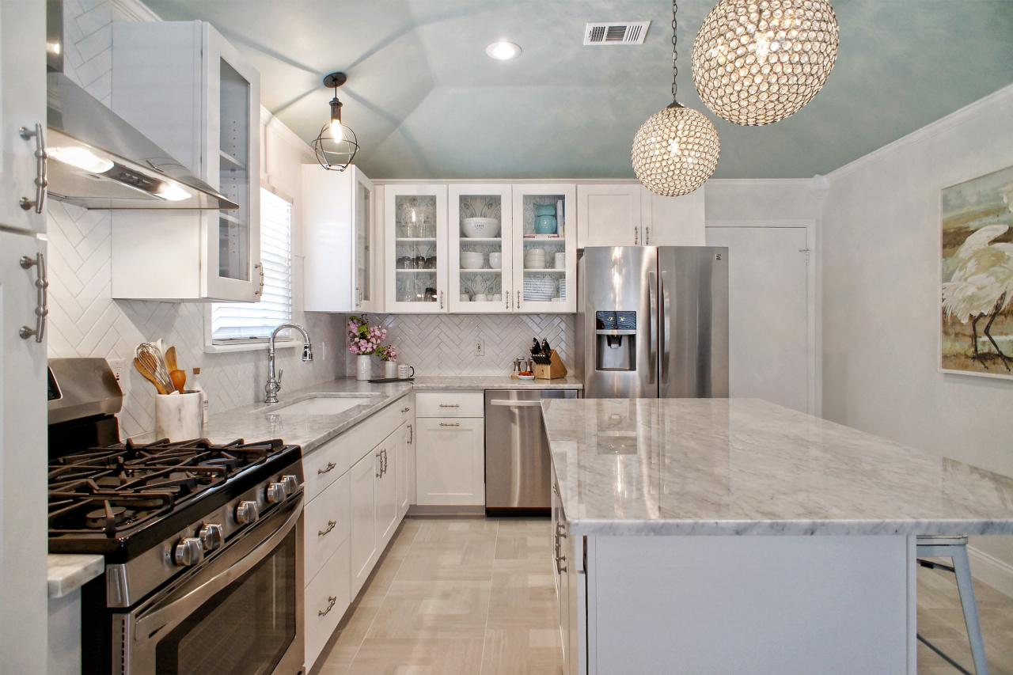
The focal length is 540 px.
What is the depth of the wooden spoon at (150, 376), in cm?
173.0
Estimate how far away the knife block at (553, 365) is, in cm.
394.4
